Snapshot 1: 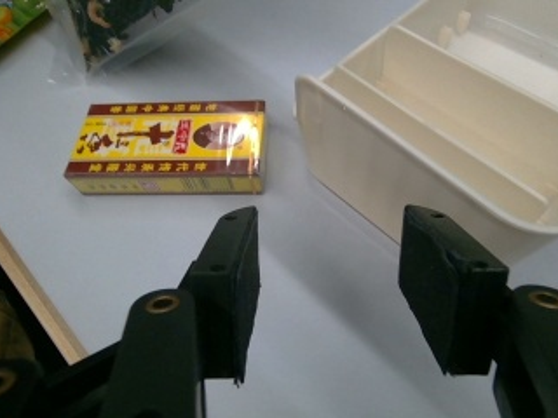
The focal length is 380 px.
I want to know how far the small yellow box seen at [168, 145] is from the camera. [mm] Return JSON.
{"estimate_mm": 238}
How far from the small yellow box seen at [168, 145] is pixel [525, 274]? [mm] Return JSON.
{"estimate_mm": 222}
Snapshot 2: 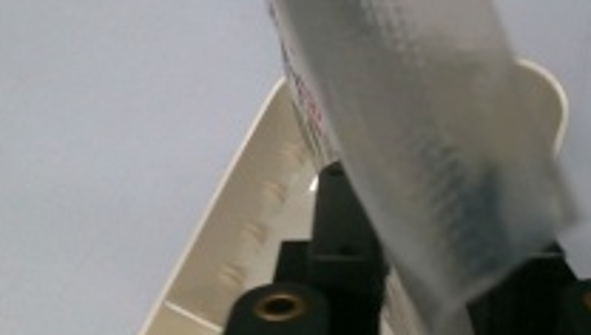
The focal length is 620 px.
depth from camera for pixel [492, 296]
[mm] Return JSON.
{"estimate_mm": 79}
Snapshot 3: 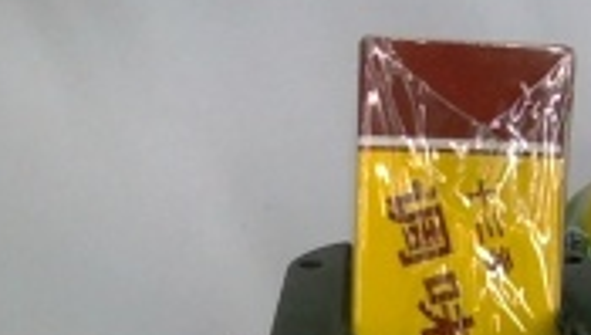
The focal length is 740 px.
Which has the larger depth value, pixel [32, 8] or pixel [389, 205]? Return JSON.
{"estimate": "pixel [32, 8]"}
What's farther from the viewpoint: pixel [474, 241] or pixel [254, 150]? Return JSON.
{"estimate": "pixel [254, 150]"}
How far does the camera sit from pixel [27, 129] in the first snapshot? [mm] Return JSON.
{"estimate_mm": 287}
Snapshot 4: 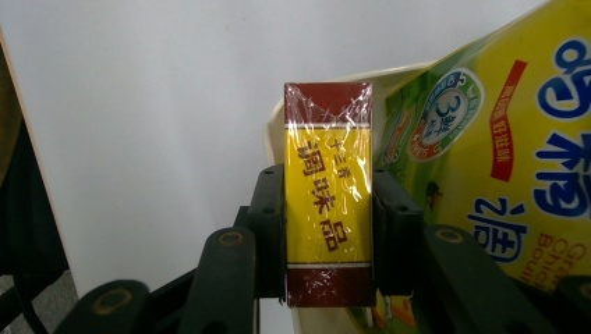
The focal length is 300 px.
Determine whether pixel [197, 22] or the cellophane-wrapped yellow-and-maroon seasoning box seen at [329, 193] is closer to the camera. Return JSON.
{"estimate": "cellophane-wrapped yellow-and-maroon seasoning box seen at [329, 193]"}
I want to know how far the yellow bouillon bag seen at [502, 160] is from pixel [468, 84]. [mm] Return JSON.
{"estimate_mm": 38}
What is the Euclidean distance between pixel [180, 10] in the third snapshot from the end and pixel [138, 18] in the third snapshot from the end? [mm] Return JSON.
{"estimate_mm": 30}
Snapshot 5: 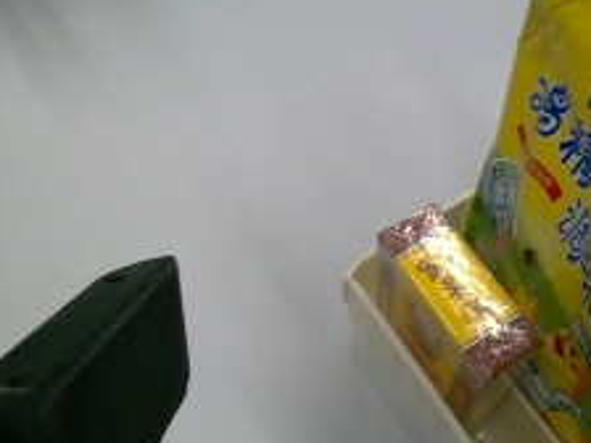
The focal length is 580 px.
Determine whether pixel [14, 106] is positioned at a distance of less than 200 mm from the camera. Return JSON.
{"estimate": false}
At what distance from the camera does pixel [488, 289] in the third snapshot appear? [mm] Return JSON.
{"estimate_mm": 82}
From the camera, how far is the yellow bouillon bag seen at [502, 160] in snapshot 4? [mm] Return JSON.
{"estimate_mm": 92}
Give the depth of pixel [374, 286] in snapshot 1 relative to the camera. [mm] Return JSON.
{"estimate_mm": 206}
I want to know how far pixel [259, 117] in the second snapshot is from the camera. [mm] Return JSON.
{"estimate_mm": 314}
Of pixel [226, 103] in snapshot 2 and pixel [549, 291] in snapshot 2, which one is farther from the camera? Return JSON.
{"estimate": "pixel [226, 103] in snapshot 2"}
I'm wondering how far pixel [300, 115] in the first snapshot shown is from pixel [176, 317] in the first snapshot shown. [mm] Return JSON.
{"estimate_mm": 143}
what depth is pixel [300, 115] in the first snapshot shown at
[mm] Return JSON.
{"estimate_mm": 189}
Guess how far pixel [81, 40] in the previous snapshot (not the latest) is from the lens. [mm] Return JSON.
{"estimate_mm": 197}
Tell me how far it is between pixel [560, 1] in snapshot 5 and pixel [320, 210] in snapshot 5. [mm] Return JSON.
{"estimate_mm": 199}
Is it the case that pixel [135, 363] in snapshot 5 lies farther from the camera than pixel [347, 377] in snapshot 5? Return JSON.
{"estimate": false}
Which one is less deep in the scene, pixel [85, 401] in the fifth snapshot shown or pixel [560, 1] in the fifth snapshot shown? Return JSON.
{"estimate": "pixel [85, 401] in the fifth snapshot shown"}
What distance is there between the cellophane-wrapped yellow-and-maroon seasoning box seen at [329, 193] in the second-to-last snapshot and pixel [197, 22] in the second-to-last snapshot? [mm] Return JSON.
{"estimate_mm": 173}
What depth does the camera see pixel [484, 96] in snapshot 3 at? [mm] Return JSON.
{"estimate_mm": 84}
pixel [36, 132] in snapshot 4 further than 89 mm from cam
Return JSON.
{"estimate": true}
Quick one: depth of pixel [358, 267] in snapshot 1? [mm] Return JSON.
{"estimate_mm": 212}
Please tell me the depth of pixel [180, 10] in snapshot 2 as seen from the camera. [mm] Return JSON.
{"estimate_mm": 426}
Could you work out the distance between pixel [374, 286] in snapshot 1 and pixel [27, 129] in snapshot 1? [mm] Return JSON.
{"estimate_mm": 271}
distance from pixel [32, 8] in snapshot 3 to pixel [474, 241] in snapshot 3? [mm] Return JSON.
{"estimate_mm": 322}
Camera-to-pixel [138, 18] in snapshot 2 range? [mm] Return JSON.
{"estimate_mm": 431}
